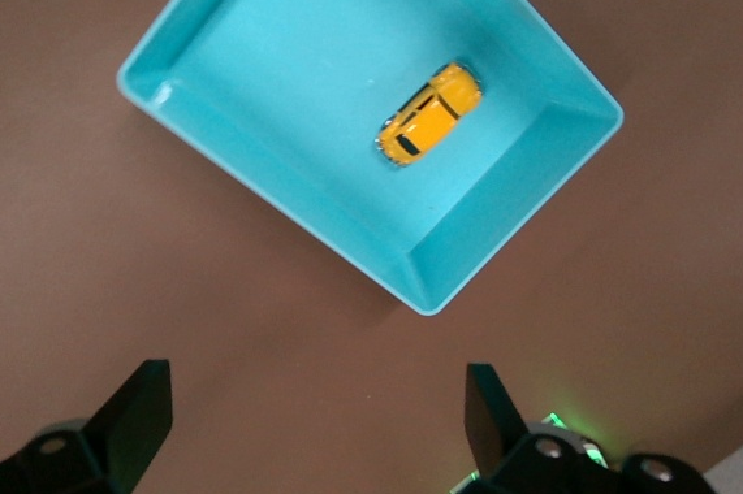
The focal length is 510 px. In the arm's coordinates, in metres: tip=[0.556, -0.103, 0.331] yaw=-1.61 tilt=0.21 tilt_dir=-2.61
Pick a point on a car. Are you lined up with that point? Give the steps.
Car: pixel (448, 98)
Spot straight below the gripper: (300, 151)
Error right in the image ≈ 0.136 m
Error up in the image ≈ 0.051 m
Image right, in the arm's axes = (cos(yaw), sin(yaw)) = (cos(-1.61), sin(-1.61)) = (-0.039, -0.999)
Image up, in the arm's axes = (-sin(yaw), cos(yaw)) = (0.999, -0.039)
Move = error right × image right + error up × image up = 0.136 × (-0.039, -0.999) + 0.051 × (0.999, -0.039) = (0.046, -0.138) m
Goal = tip + move = (0.556, -0.103) + (0.046, -0.138) = (0.602, -0.241) m
Length of the move = √(0.046² + (-0.138)²) = 0.145 m
Lined up (within 0.02 m)? 0.145 ≥ 0.02, so no
